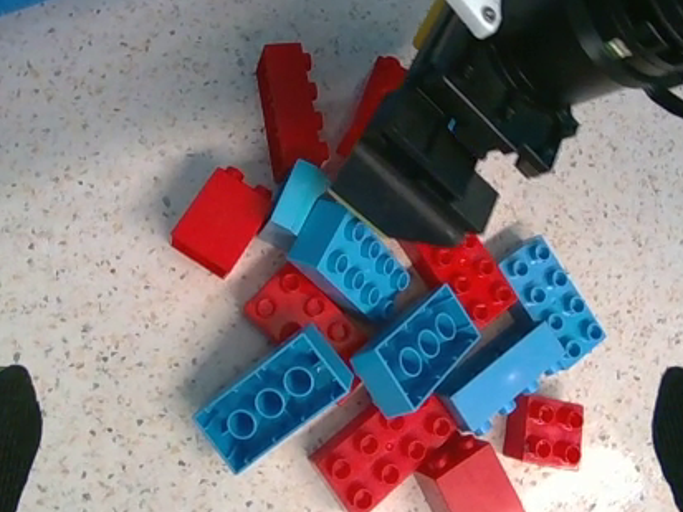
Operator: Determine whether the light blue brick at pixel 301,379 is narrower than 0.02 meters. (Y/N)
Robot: N
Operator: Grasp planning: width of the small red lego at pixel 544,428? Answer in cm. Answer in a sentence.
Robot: Edge to edge, the small red lego at pixel 544,428 spans 3.7 centimeters.
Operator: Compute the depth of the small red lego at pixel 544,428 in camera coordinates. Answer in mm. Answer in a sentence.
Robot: Seen from the camera, the small red lego at pixel 544,428 lies at a depth of 315 millimeters.
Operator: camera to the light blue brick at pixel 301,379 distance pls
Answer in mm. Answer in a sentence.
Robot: The light blue brick at pixel 301,379 is at a depth of 275 millimeters.
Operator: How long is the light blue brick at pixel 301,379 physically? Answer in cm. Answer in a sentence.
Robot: At its longest, the light blue brick at pixel 301,379 measures roughly 6.7 centimeters.
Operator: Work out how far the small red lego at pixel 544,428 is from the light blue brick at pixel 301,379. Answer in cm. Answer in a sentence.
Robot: The Euclidean distance from the small red lego at pixel 544,428 to the light blue brick at pixel 301,379 measures 13.0 centimeters.
